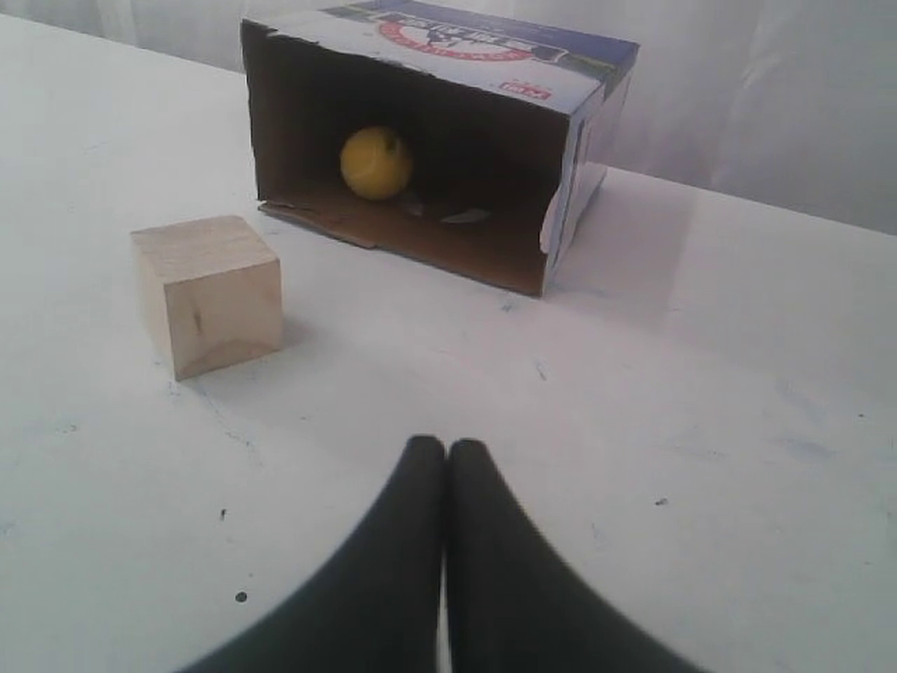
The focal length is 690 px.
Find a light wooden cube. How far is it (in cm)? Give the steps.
Position in the image: (206, 272)
Edges: (198, 221), (225, 364)
Apparent size = √((225 − 198)² + (364 − 221)²) = 146 px
True size ≈ 8.2 cm
Depth = focal length × true size ÷ apparent size = 690 × 8.2 ÷ 146 = 38.8 cm
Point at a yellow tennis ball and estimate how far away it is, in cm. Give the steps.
Position in the image: (374, 160)
Edges: (359, 131), (392, 196)
Apparent size = √((392 − 359)² + (196 − 131)²) = 73 px
True size ≈ 5.6 cm
Depth = focal length × true size ÷ apparent size = 690 × 5.6 ÷ 73 = 52.9 cm
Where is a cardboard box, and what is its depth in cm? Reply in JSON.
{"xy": [506, 105], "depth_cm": 43.8}
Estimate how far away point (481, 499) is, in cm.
9.4
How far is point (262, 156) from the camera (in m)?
0.527
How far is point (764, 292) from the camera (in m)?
0.528
